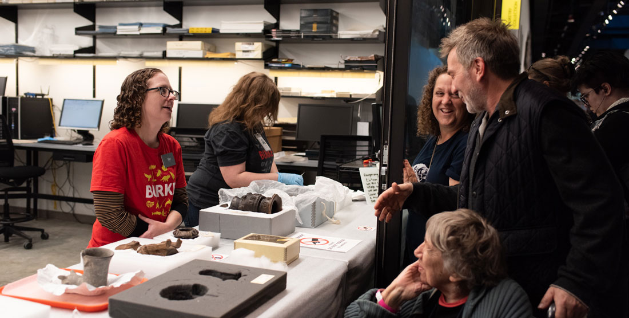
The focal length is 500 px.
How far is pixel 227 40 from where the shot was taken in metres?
5.40

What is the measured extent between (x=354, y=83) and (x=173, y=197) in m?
3.33

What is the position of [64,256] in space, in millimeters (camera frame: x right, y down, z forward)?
(-2204, 858, 4371)

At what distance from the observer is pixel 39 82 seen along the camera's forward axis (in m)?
6.04

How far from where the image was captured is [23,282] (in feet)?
4.17

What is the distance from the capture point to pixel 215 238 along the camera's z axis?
1749mm

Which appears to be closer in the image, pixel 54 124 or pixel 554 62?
pixel 554 62

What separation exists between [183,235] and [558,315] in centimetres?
115

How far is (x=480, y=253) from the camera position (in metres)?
1.21

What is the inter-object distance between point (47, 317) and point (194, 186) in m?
1.63

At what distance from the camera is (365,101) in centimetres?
504

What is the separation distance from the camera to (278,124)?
527 centimetres

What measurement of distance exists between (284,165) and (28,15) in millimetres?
4071

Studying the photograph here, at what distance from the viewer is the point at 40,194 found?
5688mm

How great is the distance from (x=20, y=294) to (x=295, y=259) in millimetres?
788

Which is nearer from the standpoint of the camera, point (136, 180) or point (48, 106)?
point (136, 180)

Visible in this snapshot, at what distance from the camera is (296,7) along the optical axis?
519 cm

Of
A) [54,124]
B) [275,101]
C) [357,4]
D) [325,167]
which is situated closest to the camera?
[275,101]

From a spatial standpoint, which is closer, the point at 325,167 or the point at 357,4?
the point at 325,167

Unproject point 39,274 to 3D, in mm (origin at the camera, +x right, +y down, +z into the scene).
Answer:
(-680, 284, 1223)

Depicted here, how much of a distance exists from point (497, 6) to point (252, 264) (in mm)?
2620

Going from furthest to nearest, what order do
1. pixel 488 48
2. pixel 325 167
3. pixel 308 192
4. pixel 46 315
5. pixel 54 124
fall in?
1. pixel 54 124
2. pixel 325 167
3. pixel 308 192
4. pixel 488 48
5. pixel 46 315

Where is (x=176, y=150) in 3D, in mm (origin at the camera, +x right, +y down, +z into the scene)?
(-594, -37, 2137)
